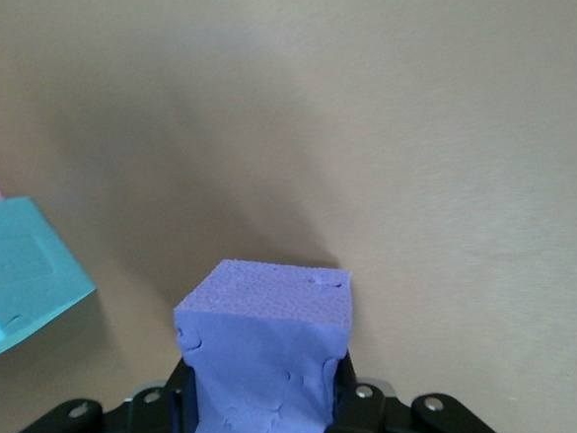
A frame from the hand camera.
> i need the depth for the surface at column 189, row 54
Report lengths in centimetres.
18.1
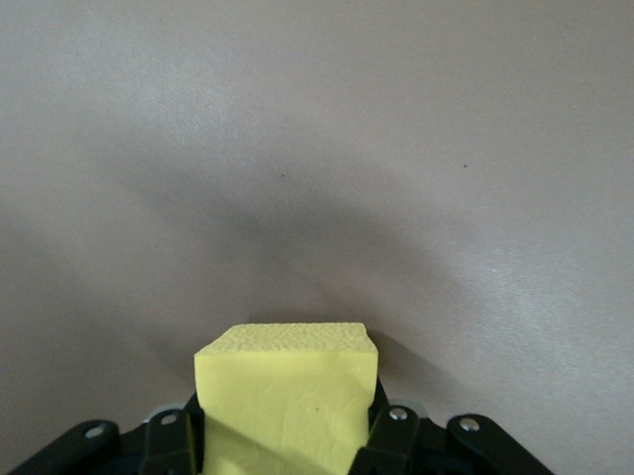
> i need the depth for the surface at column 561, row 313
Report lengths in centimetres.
17.0
